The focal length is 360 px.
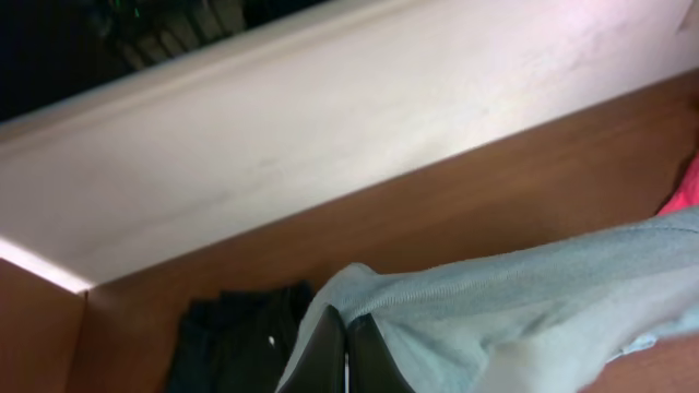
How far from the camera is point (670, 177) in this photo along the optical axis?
66.3 centimetres

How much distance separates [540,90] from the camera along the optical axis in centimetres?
73.4

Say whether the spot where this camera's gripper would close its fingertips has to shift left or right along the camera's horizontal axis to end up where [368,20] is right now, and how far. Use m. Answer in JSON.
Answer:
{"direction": "right", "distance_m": 0.028}

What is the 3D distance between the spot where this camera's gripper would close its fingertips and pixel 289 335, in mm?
500

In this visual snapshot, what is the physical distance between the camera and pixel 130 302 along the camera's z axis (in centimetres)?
76.2

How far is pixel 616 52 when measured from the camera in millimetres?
716

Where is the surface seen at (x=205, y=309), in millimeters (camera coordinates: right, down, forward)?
(-270, 210, 659)

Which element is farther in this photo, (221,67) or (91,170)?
(91,170)

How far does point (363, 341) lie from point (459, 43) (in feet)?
2.099

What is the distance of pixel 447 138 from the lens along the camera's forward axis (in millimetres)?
766

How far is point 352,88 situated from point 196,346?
0.515 m

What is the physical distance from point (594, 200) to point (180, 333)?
0.800 m

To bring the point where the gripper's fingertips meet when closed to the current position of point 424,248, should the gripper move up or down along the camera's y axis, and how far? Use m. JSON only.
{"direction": "down", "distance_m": 0.065}

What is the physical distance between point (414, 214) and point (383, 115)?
0.214 metres

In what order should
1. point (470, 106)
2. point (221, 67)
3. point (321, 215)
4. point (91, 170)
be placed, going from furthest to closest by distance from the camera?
1. point (321, 215)
2. point (470, 106)
3. point (91, 170)
4. point (221, 67)

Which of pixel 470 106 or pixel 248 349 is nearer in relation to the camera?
pixel 248 349

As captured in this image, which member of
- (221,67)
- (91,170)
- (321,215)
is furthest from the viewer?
(321,215)

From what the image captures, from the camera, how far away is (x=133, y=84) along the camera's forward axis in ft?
1.725

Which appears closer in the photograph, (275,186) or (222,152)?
(222,152)

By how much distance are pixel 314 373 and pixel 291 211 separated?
757 millimetres

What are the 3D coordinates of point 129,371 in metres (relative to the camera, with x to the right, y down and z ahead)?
(-0.419, 0.331, 0.665)

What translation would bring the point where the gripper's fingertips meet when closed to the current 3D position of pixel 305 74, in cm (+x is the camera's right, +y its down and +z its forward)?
(-7.3, -23.4, 48.4)

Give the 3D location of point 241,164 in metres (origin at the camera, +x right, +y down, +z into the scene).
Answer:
(-0.207, -0.063, 0.674)

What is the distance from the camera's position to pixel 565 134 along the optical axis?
0.779m

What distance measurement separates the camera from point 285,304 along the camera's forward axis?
0.569 m

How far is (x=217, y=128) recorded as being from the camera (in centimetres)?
60.7

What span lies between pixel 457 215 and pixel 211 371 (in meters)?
0.523
